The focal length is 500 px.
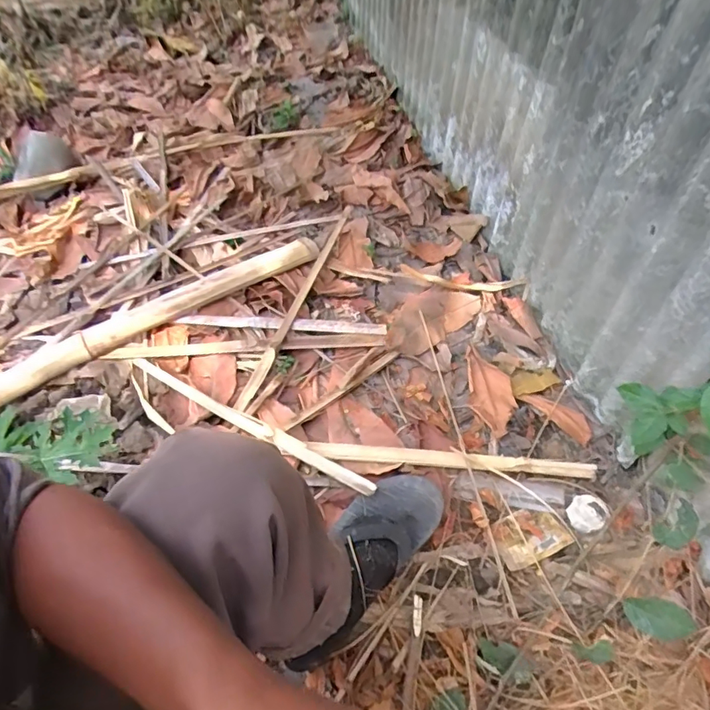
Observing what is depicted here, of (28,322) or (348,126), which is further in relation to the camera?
(348,126)

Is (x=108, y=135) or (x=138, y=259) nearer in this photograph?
(x=138, y=259)

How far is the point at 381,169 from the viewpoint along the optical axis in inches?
56.46

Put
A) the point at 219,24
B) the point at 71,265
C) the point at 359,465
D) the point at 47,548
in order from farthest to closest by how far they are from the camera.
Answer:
the point at 219,24 → the point at 71,265 → the point at 359,465 → the point at 47,548

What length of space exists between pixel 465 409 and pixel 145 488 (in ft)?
2.159

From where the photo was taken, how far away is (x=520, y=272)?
42.33 inches

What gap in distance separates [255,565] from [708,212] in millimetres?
636

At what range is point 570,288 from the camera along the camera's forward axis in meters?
0.912

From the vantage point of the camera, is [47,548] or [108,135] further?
[108,135]

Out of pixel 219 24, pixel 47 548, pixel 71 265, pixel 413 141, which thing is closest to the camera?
pixel 47 548

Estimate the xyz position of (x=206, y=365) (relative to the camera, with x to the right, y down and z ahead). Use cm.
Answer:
(-29.9, 2.2, 101.6)

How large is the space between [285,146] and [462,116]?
610 mm

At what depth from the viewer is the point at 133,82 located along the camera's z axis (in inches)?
65.96

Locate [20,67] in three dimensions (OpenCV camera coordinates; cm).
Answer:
(-102.4, -88.1, 154.4)

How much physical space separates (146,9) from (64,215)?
3.691 feet

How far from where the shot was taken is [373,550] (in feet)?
2.241

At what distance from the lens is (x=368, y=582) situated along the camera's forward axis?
0.661m

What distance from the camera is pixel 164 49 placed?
1.802m

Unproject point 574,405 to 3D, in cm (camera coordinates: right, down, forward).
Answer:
(38.3, 8.8, 87.8)

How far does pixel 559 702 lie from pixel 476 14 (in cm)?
124.9

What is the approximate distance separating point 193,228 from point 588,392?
0.971 meters

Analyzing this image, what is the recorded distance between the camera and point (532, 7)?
0.883 m

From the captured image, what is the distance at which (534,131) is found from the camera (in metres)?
0.956
